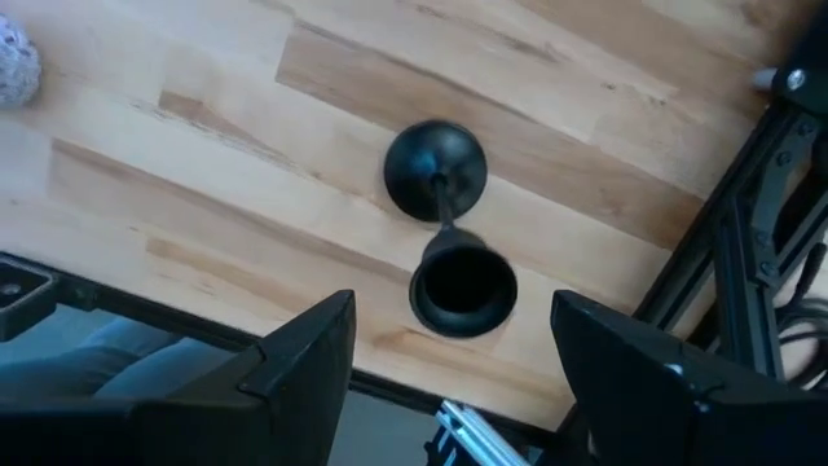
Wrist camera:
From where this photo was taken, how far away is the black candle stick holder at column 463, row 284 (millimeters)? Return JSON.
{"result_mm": 134}

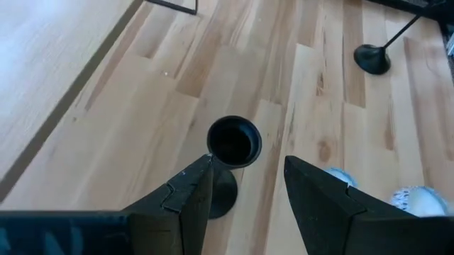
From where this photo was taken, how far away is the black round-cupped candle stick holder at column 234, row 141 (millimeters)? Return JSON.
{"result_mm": 149}

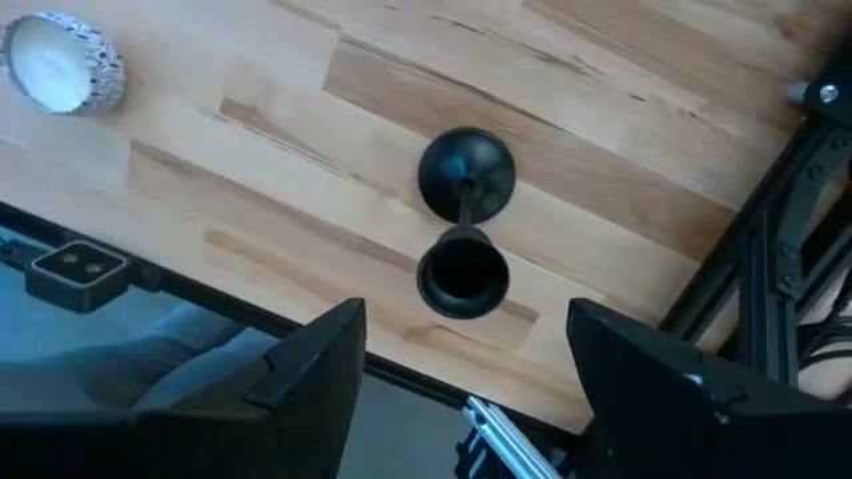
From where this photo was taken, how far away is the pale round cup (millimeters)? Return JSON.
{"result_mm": 273}

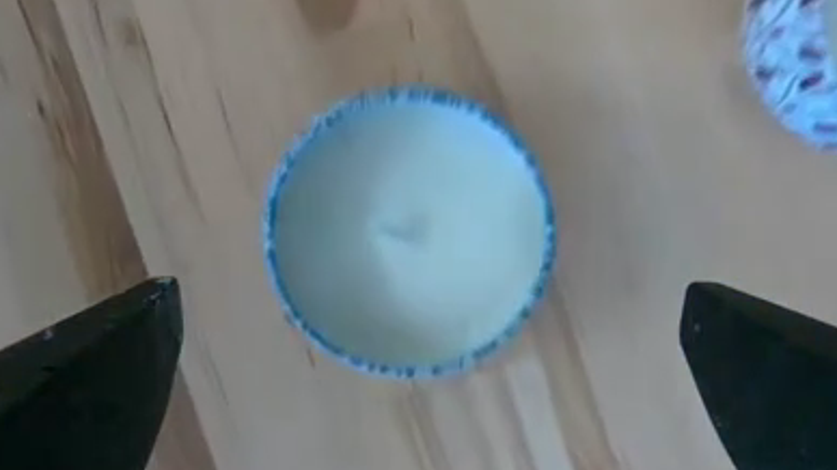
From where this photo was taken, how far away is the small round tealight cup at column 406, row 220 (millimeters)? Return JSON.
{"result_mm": 149}

